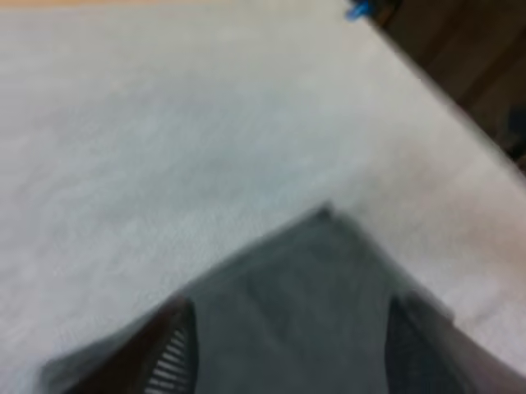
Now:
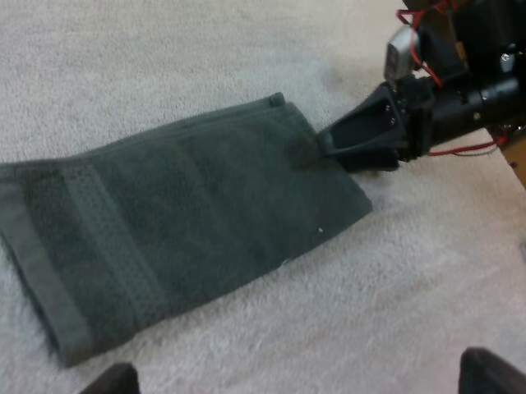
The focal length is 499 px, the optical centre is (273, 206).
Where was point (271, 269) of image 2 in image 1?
out of view
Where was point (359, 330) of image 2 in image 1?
out of view
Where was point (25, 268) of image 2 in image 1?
out of view
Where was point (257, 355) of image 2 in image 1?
out of view
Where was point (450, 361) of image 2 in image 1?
out of view
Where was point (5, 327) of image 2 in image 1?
out of view
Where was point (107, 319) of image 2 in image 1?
out of view
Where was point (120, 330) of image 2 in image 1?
out of view
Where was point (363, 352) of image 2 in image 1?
out of view
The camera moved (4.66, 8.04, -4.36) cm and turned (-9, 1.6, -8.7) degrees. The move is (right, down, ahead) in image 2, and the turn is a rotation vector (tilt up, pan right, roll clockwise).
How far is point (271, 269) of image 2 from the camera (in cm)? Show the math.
Same point in image 1: out of view, so can't triangulate
Depth by eye ~ 38.2 cm
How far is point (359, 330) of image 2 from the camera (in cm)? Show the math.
Same point in image 1: out of view, so can't triangulate
Depth by eye ~ 39.7 cm
